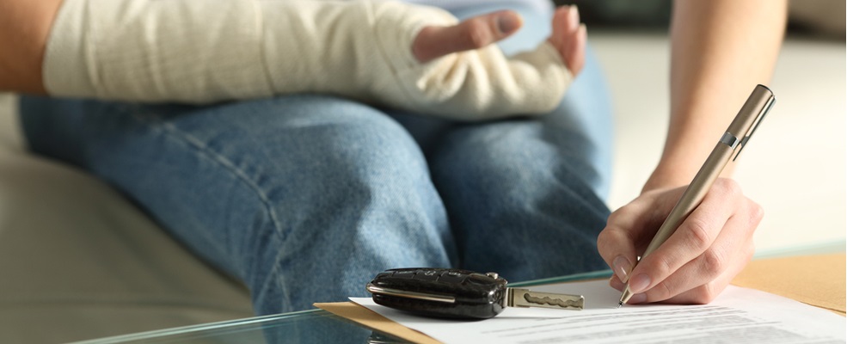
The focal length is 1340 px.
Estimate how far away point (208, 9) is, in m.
0.967
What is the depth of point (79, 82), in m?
0.966
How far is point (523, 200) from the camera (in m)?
0.907
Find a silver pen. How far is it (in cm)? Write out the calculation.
Position in the image: (712, 168)
Opposite edges: (617, 304), (769, 89)
Apparent span = √((769 - 617)² + (304 - 89)²) = 263 px
True span ≈ 13.7 cm
Depth = focal length · true span / apparent span = 1340 · 13.7 / 263 = 69.8 cm
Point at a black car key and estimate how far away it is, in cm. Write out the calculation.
Position in the image: (459, 294)
Opposite edges: (366, 287), (583, 303)
Apparent span = √((583 - 366)² + (303 - 287)²) = 218 px
True span ≈ 10.6 cm
Depth = focal length · true span / apparent span = 1340 · 10.6 / 218 = 65.2 cm
